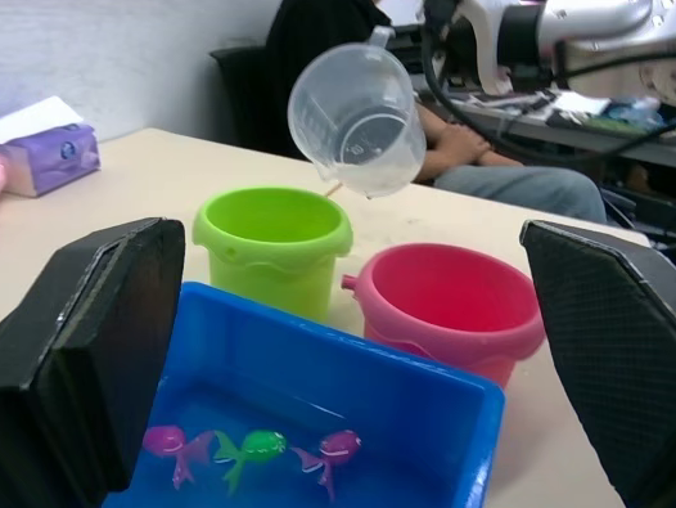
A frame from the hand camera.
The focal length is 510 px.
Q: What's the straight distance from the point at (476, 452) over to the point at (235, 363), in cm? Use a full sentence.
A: The straight-line distance between the point at (476, 452) and the point at (235, 363) is 15.1cm.
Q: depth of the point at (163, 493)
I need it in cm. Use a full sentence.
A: The point at (163, 493) has a depth from the camera of 25.0cm.
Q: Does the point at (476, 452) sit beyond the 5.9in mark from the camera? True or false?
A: true
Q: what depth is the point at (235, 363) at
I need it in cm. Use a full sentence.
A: The camera sees the point at (235, 363) at a depth of 30.3cm.
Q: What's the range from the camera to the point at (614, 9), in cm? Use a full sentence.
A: The distance between the lens and the point at (614, 9) is 30.5cm.
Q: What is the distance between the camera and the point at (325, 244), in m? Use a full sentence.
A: Measured from the camera, the point at (325, 244) is 0.343m away.
